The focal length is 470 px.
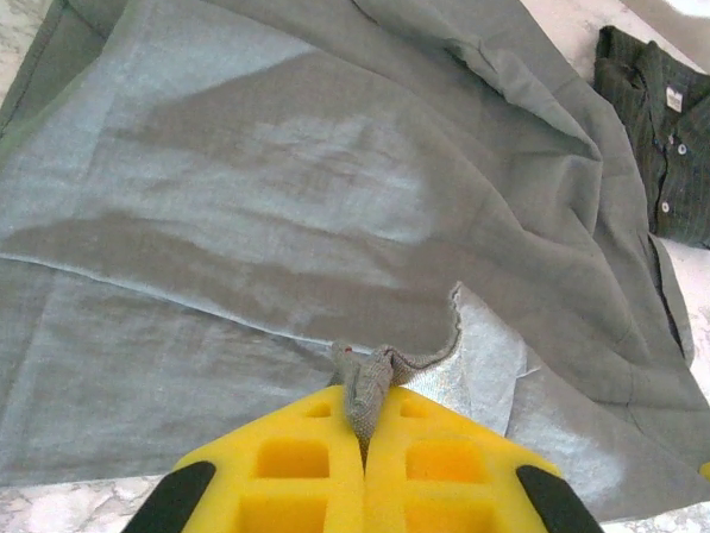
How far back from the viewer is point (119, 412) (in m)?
0.28

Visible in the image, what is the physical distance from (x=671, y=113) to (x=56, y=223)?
0.64 metres

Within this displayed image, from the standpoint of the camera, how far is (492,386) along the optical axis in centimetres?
29.1

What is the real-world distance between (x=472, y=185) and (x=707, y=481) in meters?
0.31

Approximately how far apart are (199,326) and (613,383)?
0.38 metres

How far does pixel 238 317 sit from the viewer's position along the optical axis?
317 mm

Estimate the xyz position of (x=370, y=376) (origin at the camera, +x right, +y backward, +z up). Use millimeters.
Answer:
(3, -89, -21)

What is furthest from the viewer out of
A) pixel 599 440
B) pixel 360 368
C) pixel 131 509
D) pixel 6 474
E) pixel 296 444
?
pixel 599 440

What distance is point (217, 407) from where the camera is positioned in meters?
0.30

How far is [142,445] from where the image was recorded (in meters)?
0.28

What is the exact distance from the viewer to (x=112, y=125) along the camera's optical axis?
295 millimetres

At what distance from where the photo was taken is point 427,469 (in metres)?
0.07

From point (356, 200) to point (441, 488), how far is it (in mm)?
309

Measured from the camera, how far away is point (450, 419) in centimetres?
7.7

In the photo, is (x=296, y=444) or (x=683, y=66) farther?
(x=683, y=66)

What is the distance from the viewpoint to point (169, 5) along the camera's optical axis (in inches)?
12.56

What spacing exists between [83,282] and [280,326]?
4.93 inches

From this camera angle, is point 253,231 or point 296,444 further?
point 253,231

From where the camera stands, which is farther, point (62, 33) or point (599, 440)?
point (599, 440)

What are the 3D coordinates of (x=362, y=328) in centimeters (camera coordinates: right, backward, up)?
(0.6, -35.5, -4.8)

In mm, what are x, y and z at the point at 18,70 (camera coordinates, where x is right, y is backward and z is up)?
(-199, -275, 116)

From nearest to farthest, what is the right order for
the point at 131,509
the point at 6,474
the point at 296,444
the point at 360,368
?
the point at 296,444 < the point at 360,368 < the point at 6,474 < the point at 131,509

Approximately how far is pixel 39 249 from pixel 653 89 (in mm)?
606
